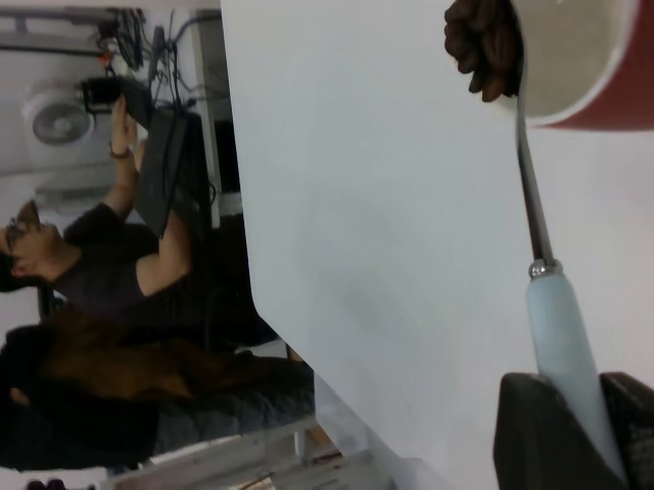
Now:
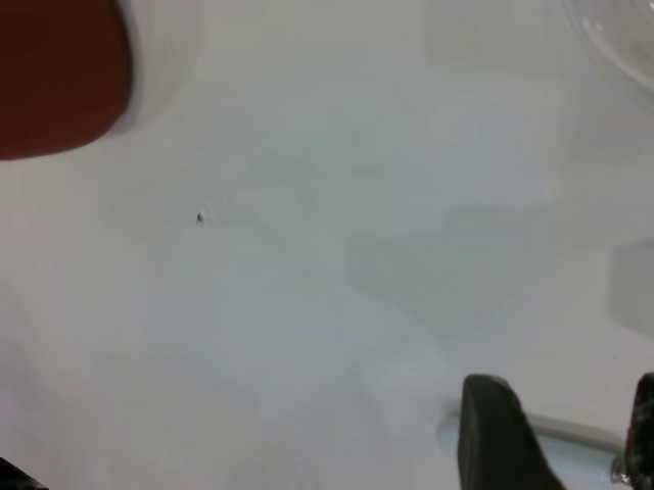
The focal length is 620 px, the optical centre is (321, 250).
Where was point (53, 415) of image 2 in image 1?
[394, 352]
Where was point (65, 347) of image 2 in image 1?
[451, 301]
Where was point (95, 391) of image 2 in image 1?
[476, 357]
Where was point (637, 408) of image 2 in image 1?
on the gripper
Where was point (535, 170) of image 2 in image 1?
out of view
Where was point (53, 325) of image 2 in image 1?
[443, 273]
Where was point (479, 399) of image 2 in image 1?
on the gripper
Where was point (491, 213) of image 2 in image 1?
out of view
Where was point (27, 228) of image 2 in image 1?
[456, 169]
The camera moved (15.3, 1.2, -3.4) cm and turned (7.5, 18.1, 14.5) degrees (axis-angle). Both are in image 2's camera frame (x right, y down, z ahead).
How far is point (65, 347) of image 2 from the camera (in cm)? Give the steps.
In image 1: (451, 301)
Lens distortion: small
Without the rotation = (451, 301) rotated by (-7.5, -18.1, -14.5) degrees = (274, 372)
Disparity in x = 274 - 65 = 209 px
Pixels from centre = 274 - 321 = -47 px
Depth = (focal length × move right - pixels from centre × move ahead) / disparity = (620 × 15.3 - (-47) × (-3.4)) / 209 = (9486 - 159.8) / 209 = 9326.2 / 209 = 44.6 cm
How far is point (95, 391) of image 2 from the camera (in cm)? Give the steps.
In image 1: (476, 357)
Lens distortion: small
Without the rotation = (476, 357) rotated by (-7.5, -18.1, -14.5) degrees = (312, 420)
Disparity in x = 312 - 95 = 217 px
Pixels from centre = 312 - 321 = -9 px
Depth = (focal length × move right - pixels from centre × move ahead) / disparity = (620 × 15.3 - (-9) × (-3.4)) / 217 = (9486 - 30.6) / 217 = 9455.4 / 217 = 43.6 cm
